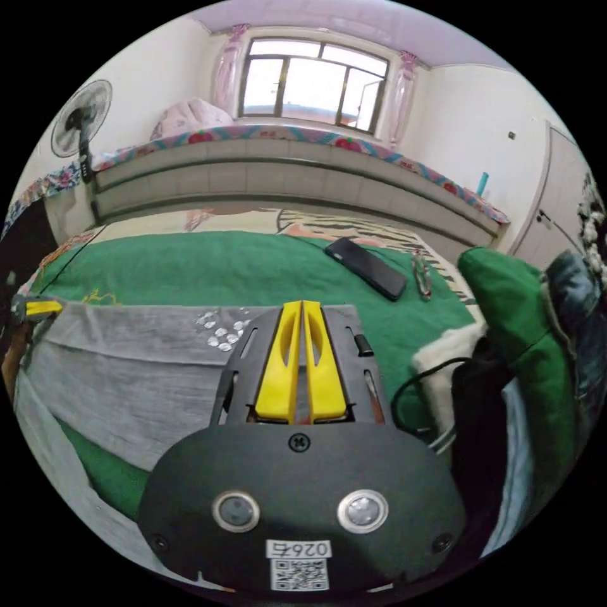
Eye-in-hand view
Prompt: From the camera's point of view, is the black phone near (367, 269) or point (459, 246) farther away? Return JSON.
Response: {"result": "point (459, 246)"}

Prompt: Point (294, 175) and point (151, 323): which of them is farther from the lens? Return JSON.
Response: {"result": "point (294, 175)"}

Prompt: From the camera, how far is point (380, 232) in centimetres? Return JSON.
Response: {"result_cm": 45.5}

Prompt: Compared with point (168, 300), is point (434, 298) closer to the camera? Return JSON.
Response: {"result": false}

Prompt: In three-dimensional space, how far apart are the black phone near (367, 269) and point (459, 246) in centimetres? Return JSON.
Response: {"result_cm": 134.7}

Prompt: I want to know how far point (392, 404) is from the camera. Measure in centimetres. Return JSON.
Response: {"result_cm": 15.8}

